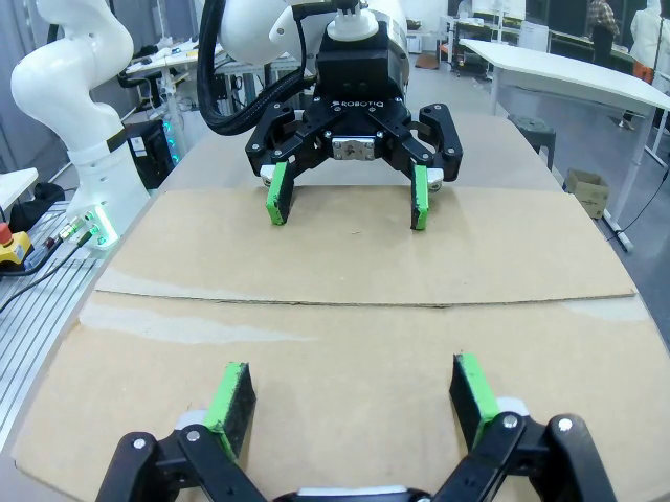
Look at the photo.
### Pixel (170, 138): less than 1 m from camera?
no

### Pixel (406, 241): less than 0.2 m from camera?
no

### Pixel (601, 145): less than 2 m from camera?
no

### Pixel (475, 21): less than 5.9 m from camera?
yes

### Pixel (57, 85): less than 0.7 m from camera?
yes

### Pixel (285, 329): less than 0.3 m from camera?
yes

